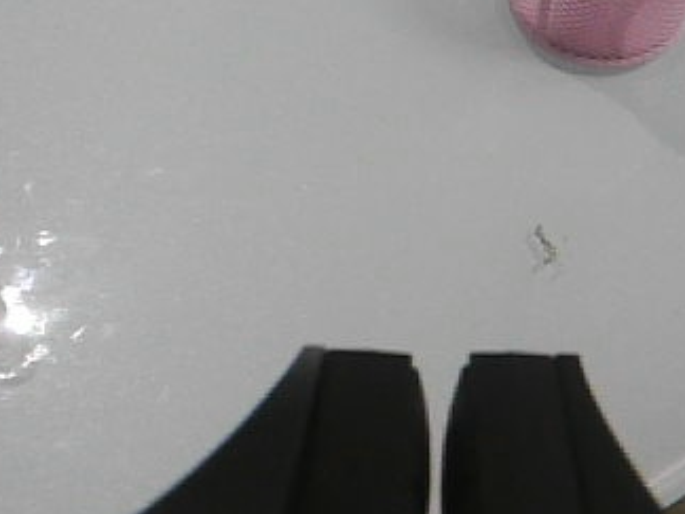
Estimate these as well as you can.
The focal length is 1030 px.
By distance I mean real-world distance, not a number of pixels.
Kindly provide the distance between the spot at pixel x=13, y=438 and the spot at pixel x=26, y=189. Answer: Looks like 10.1 cm.
What's the depth to the spot at pixel x=108, y=392? Answer: 37.9 cm.
Find the depth of the spot at pixel x=176, y=320. Answer: About 39.1 cm.
So how far away from us is the spot at pixel x=652, y=354 in this picture? Answer: Roughly 37.3 cm from the viewpoint.
I'd like the distance from the camera to the spot at pixel x=15, y=314. Answer: It's roughly 39.6 cm from the lens.
